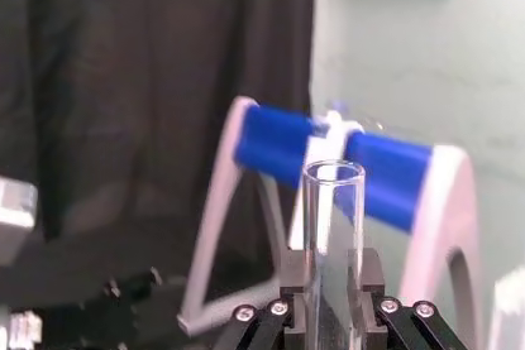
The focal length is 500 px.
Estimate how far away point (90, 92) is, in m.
0.81
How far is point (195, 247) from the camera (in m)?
0.80
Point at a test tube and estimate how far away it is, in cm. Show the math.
Pixel: (321, 209)
Endpoints: (305, 264), (361, 264)
Size in the image = 361 − 305 = 56 px
True size ≈ 1.5 cm
Distance from the camera = focal length × true size / size in the image = 500 × 1.5 / 56 = 13.4 cm
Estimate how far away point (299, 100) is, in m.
0.98
